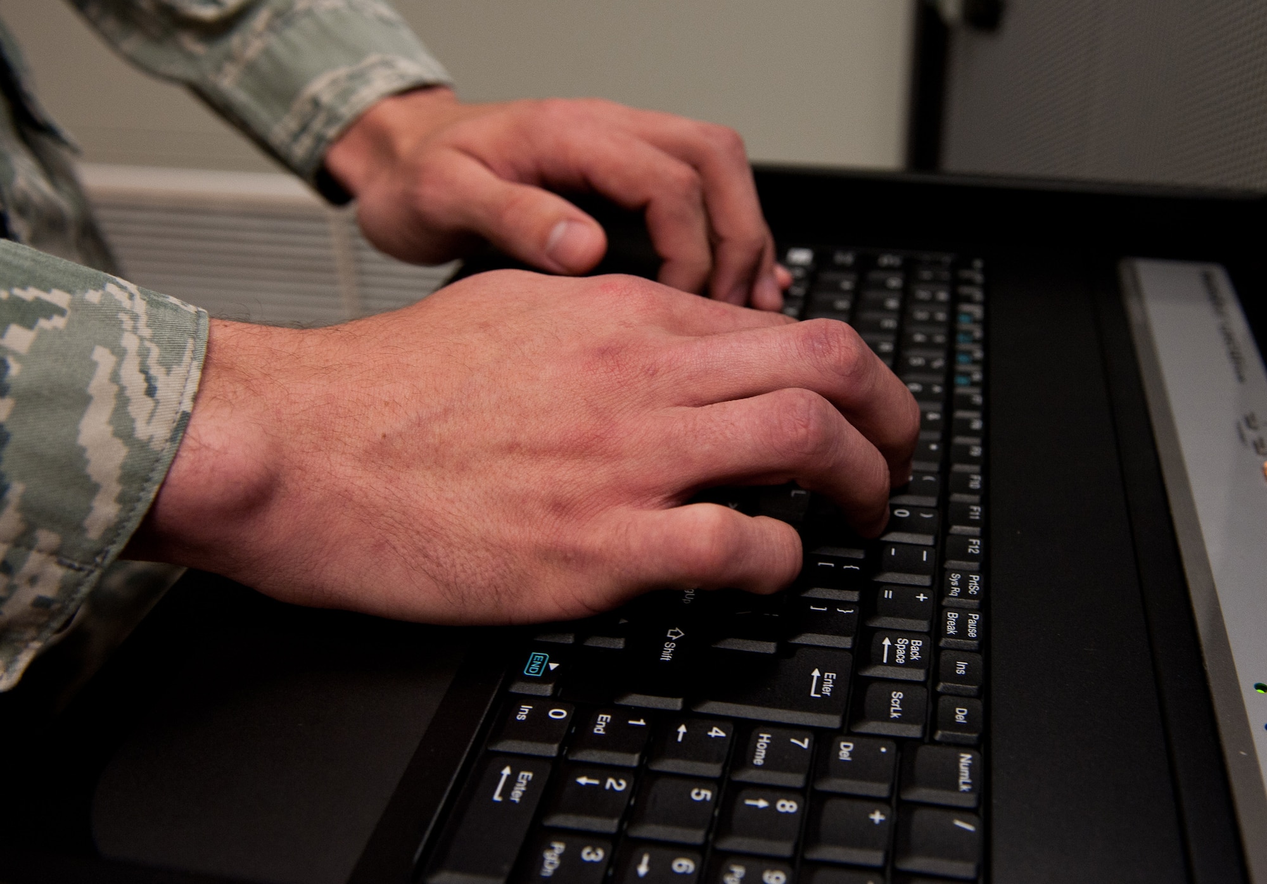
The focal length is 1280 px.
distance from the arrow key located at (589, 799) to the enter key located at (779, 686) in centimetres?
=> 5.1 cm
Find the distance between the enter key located at (779, 686) and the camera. (Unit: centimetres)
=> 29.0 cm
Say the depth of the arrow key located at (589, 799). (Unit: centimetres)
=> 26.9 cm
The spot at (1054, 583) or the spot at (627, 156), farther from camera?
=> the spot at (627, 156)
Find the distance between the spot at (759, 725) and the camera. (Unit: centimetres)
=> 28.2 cm
Depth estimate for the spot at (341, 496), please. (Unit: centimetres)
=> 31.7 cm
